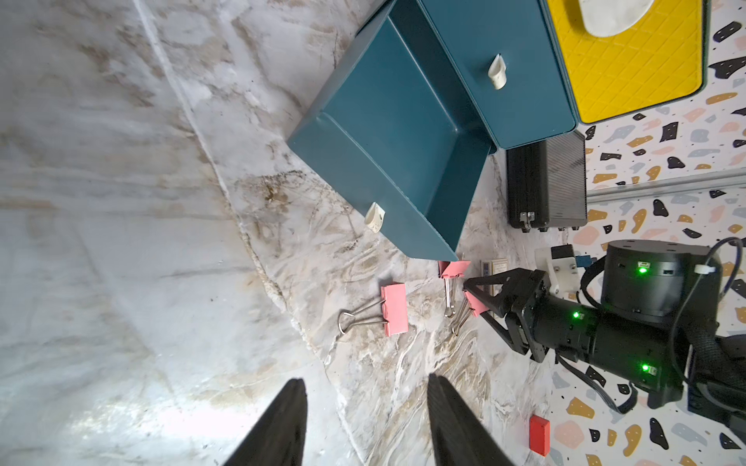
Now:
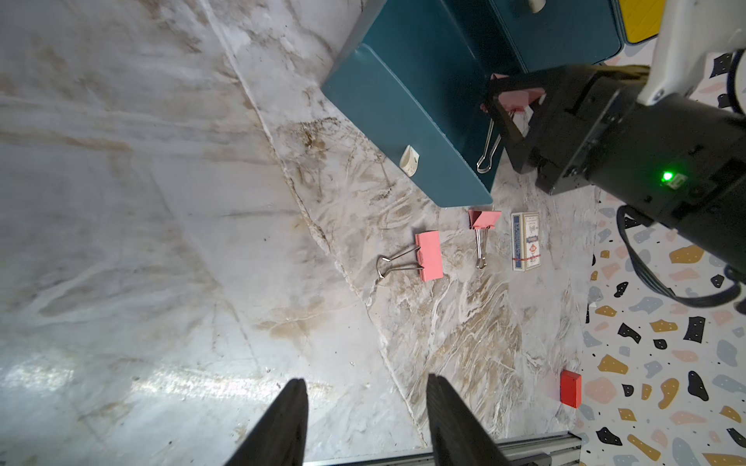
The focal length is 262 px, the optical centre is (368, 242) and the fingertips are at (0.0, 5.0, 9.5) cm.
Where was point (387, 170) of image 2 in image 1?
[354, 222]
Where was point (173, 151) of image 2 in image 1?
[108, 208]
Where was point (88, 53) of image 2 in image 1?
[15, 106]
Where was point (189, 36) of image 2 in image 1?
[140, 90]
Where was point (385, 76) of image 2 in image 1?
[347, 142]
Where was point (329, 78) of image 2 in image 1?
[295, 133]
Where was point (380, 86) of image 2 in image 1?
[343, 149]
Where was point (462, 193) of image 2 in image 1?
[427, 249]
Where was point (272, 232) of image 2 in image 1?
[221, 292]
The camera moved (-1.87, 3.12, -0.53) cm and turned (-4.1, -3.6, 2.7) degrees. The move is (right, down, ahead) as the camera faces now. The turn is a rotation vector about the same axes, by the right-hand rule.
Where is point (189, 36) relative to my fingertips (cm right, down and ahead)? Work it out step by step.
Same point in image 1: (140, 90)
Lens distortion: small, but non-square pixels can throw off triangulation
Depth by eye ≈ 17.0 cm
Right of the camera ≈ -11.6 cm
Down from the camera ≈ -12.6 cm
From the fingertips = (right, down, depth) − fingertips = (-11.6, -12.6, 17.0) − (0.0, 5.0, 9.5) = (-11.6, -17.6, 7.5) cm
Between the fingers? no
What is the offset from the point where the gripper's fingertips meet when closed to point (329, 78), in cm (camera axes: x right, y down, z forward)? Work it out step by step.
Same point in image 1: (295, 133)
Lens distortion: small, but non-square pixels can throw off triangulation
Depth by eye ≈ 21.0 cm
Right of the camera ≈ -3.1 cm
Down from the camera ≈ -12.4 cm
From the fingertips = (right, down, depth) − fingertips = (-3.1, -12.4, 21.0) − (0.0, 5.0, 9.5) = (-3.1, -17.4, 11.5) cm
Between the fingers? no
